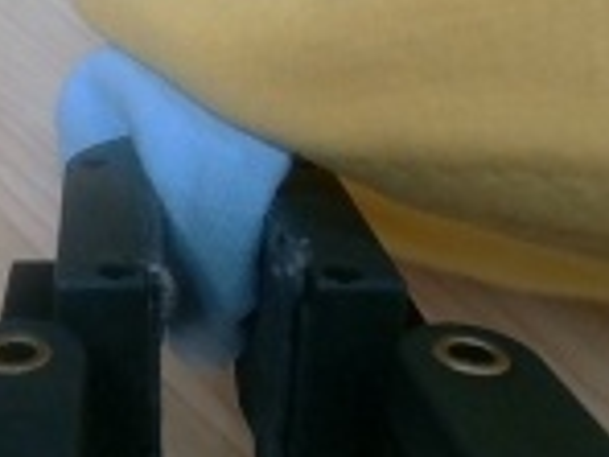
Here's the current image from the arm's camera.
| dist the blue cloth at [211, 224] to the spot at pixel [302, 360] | 0.8 in. |
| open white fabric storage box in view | NO. |
